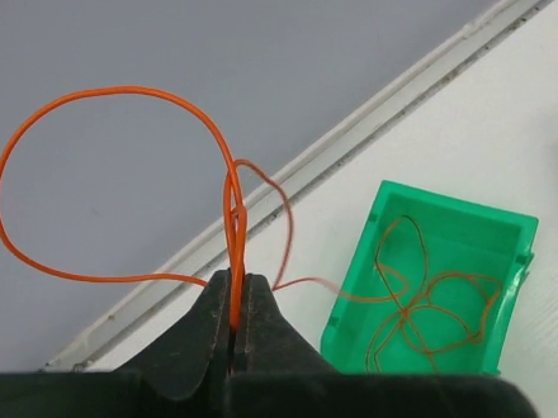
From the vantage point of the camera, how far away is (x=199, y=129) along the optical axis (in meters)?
0.430

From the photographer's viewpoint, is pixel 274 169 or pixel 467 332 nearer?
pixel 467 332

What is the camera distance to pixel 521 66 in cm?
50.4

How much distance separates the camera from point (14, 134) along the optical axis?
1.038 feet

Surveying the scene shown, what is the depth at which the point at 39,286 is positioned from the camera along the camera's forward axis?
1.487 ft

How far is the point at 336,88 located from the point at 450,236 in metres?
0.182

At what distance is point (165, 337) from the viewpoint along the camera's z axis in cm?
9.3

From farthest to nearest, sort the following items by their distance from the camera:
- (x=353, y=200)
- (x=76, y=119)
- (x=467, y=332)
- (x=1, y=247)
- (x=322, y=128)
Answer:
1. (x=322, y=128)
2. (x=353, y=200)
3. (x=467, y=332)
4. (x=1, y=247)
5. (x=76, y=119)

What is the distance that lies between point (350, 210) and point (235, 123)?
0.143 meters

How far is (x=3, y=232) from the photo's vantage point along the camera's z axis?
38.0cm

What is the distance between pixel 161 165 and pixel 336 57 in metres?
0.190

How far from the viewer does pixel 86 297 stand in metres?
0.507

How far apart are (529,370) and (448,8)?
1.160 ft

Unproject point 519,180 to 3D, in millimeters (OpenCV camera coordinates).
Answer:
(219, -26, 460)

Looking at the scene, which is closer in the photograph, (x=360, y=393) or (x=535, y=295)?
(x=360, y=393)

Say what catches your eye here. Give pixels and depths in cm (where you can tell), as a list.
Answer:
- thin orange cable (107, 91)
- green bin (353, 298): 39.5 cm

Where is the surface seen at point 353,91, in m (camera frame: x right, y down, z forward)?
(0.076, -0.121, 0.520)

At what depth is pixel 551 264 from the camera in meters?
0.424
